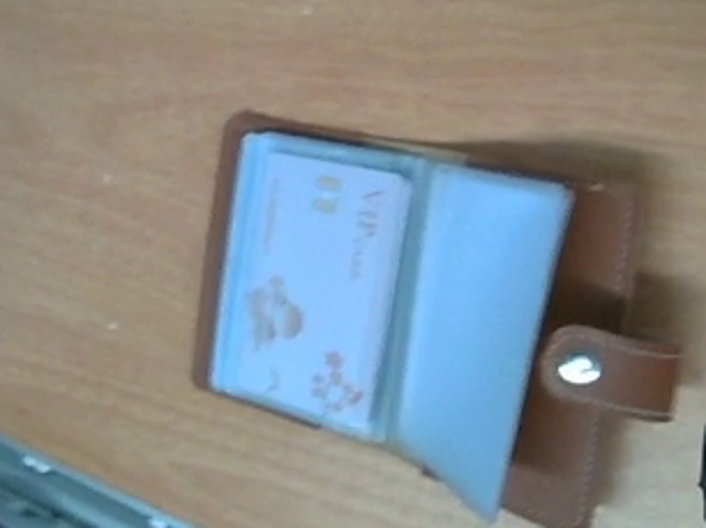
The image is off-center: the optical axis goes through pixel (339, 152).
Roughly where is the pale VIP credit card relative to the camera, in inches? Use x right, y down, z forward for the axes and give x, y, z. -> -0.3, 1.3, 12.2
